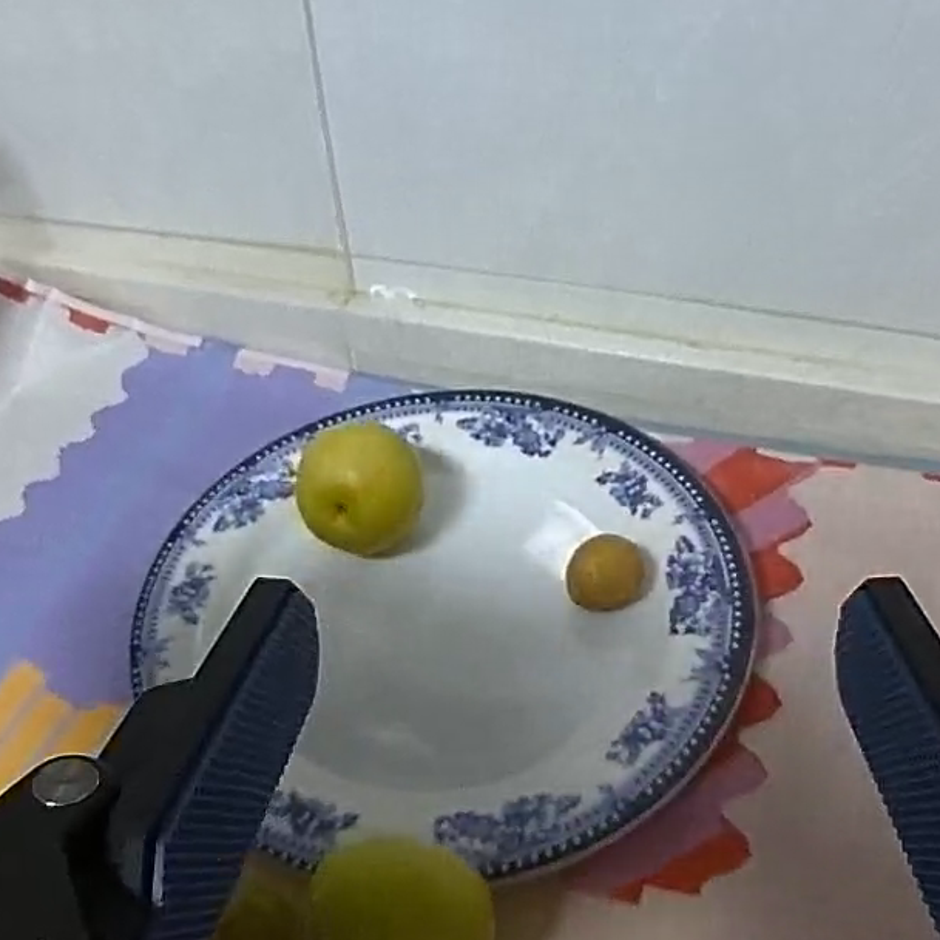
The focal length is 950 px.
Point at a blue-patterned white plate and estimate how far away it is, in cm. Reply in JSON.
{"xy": [701, 661], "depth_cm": 29.4}
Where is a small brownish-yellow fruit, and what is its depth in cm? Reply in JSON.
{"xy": [604, 570], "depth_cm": 31.7}
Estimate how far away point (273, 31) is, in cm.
35.9
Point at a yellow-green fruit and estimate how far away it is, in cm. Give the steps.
Position in the image: (358, 488)
Endpoints: (359, 420), (359, 556)
Size in pixels = 556 - 420 = 136 px
Actual size: about 4.9 cm
Depth = focal length * actual size / size in pixels = 950 * 4.9 / 136 = 34.2 cm
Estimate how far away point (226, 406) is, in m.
0.420
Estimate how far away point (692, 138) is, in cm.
33.5
